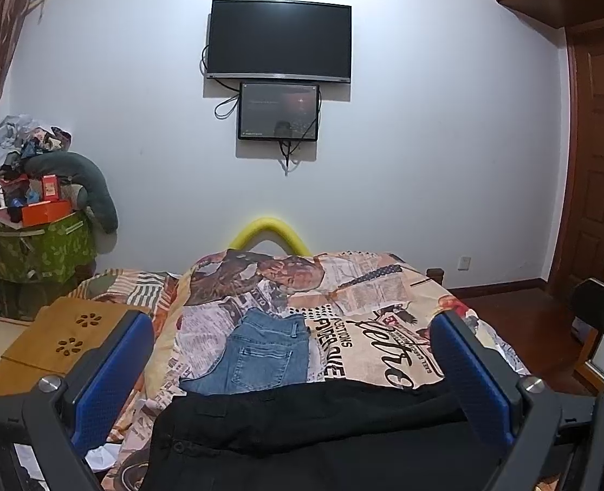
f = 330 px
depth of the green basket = 1.18 m
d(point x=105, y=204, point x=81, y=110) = 0.56 m
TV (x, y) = x=280, y=40
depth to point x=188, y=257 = 1.76 m
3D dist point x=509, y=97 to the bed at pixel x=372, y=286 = 1.72 m
